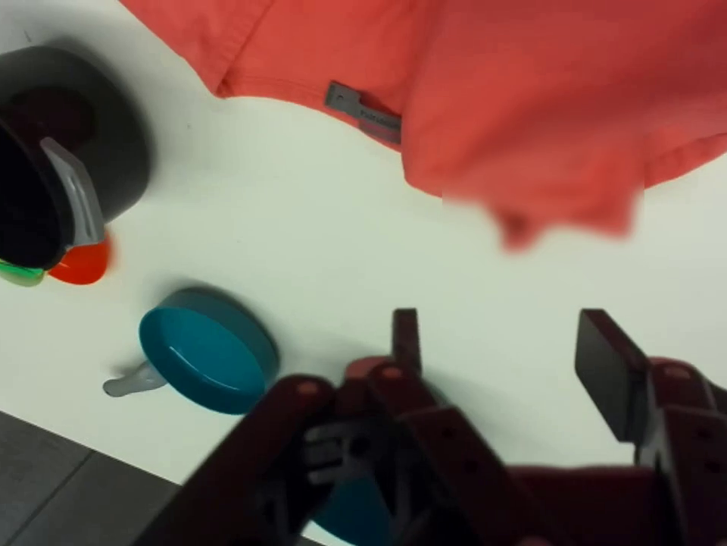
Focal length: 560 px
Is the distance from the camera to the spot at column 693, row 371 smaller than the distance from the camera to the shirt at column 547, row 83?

Yes.

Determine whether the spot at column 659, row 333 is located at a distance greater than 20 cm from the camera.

Yes.

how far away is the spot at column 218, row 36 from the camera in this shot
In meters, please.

That's 0.303 m.

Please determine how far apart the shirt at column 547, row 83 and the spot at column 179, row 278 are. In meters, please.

Just about 0.317 m.

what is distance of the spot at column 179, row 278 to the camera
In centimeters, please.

Approximately 44.7 cm.

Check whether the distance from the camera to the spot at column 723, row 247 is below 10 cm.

No.

